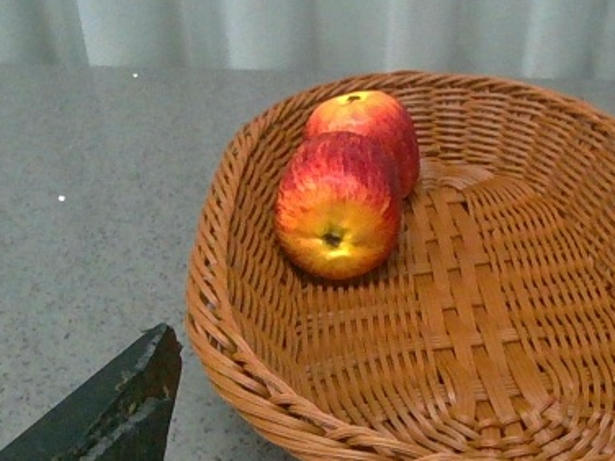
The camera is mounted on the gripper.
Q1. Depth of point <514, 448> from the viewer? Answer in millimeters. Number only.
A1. 250

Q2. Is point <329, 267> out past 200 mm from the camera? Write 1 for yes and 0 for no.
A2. 1

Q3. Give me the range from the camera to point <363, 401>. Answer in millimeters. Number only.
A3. 273

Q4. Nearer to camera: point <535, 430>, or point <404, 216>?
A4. point <535, 430>

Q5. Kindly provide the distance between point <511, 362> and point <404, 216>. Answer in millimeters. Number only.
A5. 132

